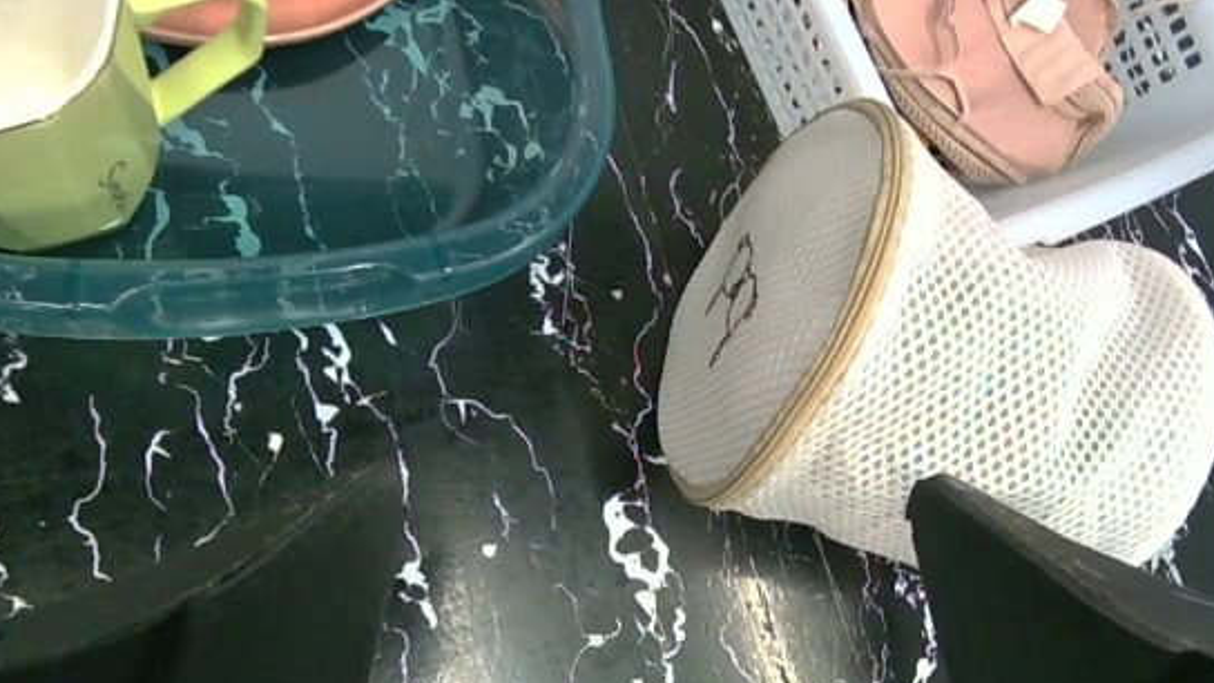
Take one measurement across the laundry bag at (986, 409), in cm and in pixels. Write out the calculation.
Physical size ≈ 20.4 cm
Opposite edges: (704, 257), (1183, 516)
Apparent size = √((1183 - 704)² + (516 - 257)²) = 545 px
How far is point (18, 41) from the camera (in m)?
0.211
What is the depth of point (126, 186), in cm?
27.5
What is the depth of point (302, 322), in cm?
26.9
